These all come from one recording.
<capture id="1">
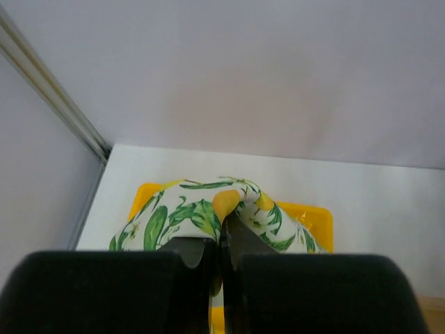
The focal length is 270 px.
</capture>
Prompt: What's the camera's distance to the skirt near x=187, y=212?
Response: The skirt near x=187, y=212 sits about 10.3 centimetres away.

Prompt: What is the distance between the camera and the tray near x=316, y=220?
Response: The depth is 50.1 centimetres.

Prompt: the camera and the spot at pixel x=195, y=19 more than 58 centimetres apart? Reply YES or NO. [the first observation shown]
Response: NO.

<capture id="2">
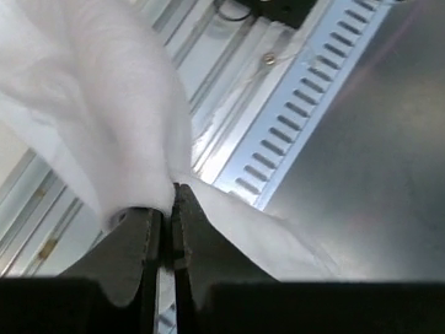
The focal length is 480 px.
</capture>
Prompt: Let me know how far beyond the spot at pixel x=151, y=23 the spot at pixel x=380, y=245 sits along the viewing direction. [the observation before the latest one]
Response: That's about 16.1 centimetres.

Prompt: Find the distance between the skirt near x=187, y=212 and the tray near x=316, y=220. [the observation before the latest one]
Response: It's about 44.6 centimetres.

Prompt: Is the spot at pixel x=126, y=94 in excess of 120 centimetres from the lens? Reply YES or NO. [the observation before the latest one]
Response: NO.

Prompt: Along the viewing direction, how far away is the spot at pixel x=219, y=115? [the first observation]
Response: Estimated at 50.7 centimetres.

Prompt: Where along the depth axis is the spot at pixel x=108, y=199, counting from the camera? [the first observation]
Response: 58.7 centimetres.

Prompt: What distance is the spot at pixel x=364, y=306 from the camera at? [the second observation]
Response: It's 3.5 centimetres away.

